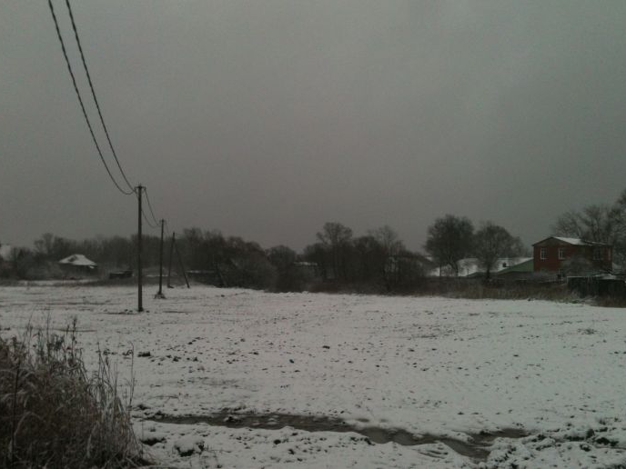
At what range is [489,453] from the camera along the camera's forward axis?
16.3ft

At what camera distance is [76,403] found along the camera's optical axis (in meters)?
4.12

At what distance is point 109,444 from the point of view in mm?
4077

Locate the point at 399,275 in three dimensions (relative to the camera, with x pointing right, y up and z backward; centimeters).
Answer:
(1028, -491, -5289)

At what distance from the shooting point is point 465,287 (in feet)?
128

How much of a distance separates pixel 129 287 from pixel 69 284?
47.1 ft

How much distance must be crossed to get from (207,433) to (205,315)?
58.9 feet

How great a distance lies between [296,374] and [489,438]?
14.4 ft

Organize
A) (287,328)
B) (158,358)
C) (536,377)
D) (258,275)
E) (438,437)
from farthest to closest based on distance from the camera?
(258,275) > (287,328) > (158,358) > (536,377) > (438,437)

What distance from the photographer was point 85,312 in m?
24.8

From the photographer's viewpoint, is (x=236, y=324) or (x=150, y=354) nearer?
(x=150, y=354)

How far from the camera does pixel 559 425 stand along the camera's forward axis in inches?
227

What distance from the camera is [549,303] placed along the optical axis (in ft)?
92.8

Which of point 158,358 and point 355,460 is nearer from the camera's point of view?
point 355,460

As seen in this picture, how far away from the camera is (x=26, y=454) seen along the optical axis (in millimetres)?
3603

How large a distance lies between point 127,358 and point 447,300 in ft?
87.1

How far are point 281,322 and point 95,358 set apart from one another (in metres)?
10.3

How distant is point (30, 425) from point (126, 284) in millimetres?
60469

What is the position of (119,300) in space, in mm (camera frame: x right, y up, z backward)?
(-15410, -5275, -36262)

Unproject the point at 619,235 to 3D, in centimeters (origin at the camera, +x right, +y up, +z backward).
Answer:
(4102, -20, -5926)

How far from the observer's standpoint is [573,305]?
2588 centimetres

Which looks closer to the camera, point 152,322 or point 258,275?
point 152,322

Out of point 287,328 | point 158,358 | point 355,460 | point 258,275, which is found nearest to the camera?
point 355,460
